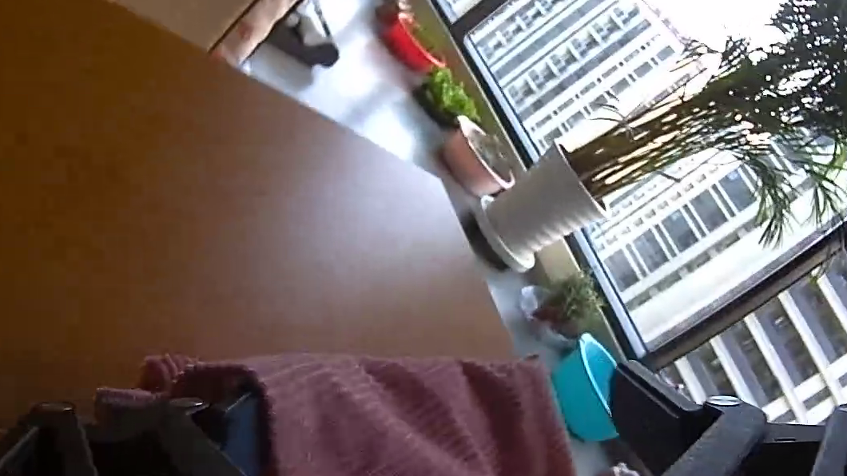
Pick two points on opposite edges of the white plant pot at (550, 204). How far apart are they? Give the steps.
Real size: about 38.2 cm
Opposite edges: (490, 244), (578, 181)
Size in the image = sqrt((578 - 490)^2 + (244 - 181)^2) = 108 px
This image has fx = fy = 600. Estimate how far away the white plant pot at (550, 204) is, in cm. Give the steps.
Distance = focal length * real size / size in the image = 600 * 38.2 / 108 = 212.2 cm
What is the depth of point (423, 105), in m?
2.535
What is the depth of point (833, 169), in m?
1.747
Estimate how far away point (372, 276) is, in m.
0.367
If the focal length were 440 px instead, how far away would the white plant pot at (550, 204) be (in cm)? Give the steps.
Distance = focal length * real size / size in the image = 440 * 38.2 / 108 = 155.6 cm
